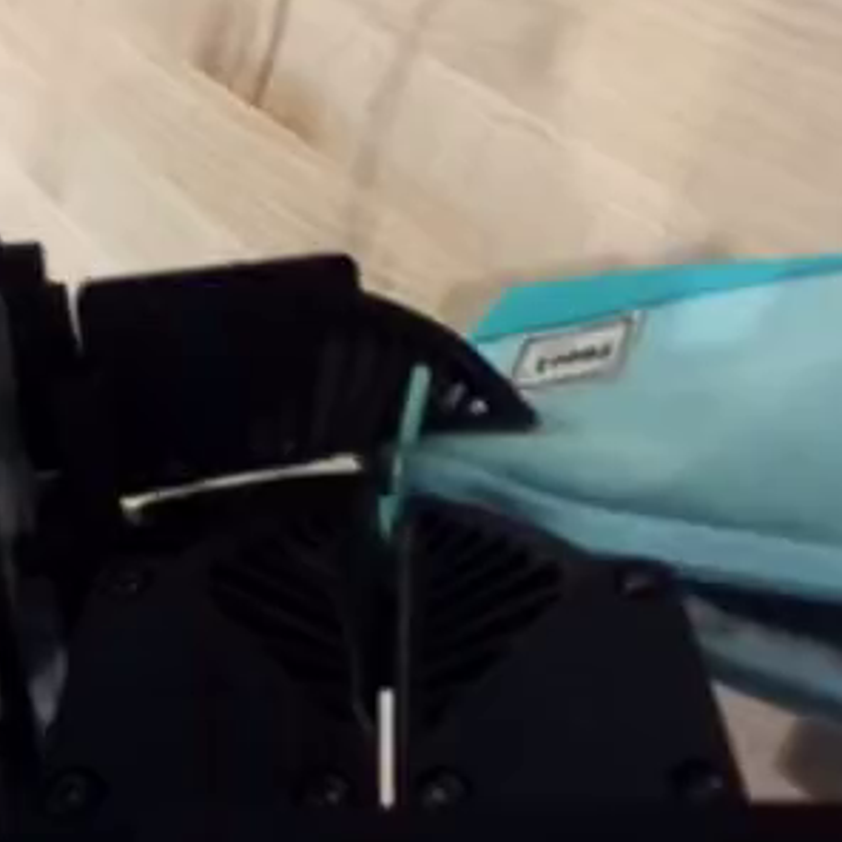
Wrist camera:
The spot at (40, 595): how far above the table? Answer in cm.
~16.8 cm
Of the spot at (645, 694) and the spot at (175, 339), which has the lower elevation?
The spot at (175, 339)
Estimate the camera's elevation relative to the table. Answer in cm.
~25.3 cm
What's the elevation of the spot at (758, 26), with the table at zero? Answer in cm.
~0.0 cm
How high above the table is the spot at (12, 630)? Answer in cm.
~17.2 cm
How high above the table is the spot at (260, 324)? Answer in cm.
~12.3 cm
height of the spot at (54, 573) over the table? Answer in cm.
~16.6 cm
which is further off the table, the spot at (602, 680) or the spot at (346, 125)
The spot at (602, 680)
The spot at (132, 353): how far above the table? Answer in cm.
~14.5 cm
